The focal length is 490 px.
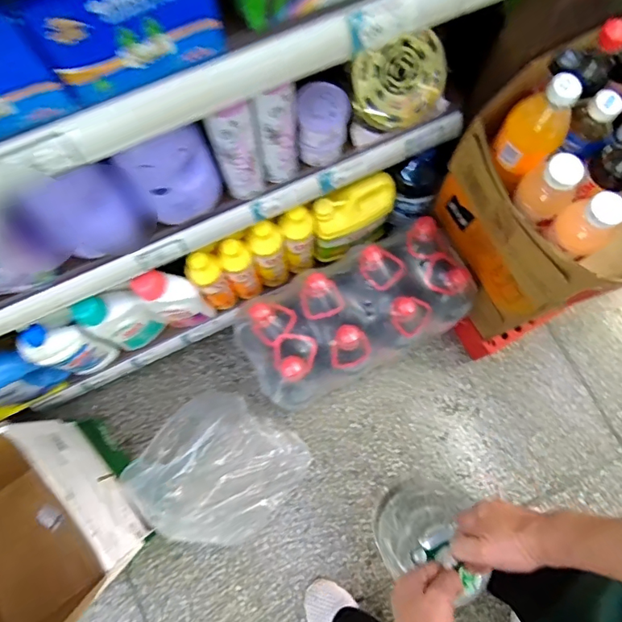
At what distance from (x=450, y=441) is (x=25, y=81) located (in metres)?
0.993

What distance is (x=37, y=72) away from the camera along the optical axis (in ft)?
1.189

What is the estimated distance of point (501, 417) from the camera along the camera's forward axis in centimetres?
108.6

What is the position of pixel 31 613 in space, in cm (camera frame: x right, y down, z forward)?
(-59.3, 64.1, 103.7)

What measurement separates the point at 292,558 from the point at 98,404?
1.744 ft

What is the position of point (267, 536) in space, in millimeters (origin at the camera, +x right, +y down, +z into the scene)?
(-90, 472, 1022)

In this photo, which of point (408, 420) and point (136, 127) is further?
point (408, 420)

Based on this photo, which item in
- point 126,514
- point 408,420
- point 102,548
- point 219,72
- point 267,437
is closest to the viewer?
point 219,72

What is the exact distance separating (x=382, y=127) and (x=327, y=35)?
27.2 cm

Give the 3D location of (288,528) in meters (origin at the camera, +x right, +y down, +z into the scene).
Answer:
(-0.048, 0.455, 1.027)

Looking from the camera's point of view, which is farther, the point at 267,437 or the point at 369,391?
the point at 369,391

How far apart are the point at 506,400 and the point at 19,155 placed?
1014 mm

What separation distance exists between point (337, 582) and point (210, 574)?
0.261 m

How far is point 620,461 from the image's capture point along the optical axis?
3.532ft

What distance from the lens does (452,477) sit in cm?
105.2

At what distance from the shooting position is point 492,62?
66.2 centimetres

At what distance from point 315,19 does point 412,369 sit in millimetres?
804

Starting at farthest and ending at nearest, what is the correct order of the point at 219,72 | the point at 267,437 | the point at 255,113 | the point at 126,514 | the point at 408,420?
the point at 408,420 > the point at 267,437 > the point at 126,514 > the point at 255,113 > the point at 219,72

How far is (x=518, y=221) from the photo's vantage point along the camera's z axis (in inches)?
25.11

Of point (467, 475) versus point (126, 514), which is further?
point (467, 475)

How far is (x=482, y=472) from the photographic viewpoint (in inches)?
41.87

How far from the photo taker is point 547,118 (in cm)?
56.1

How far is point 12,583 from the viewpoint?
3.360 feet
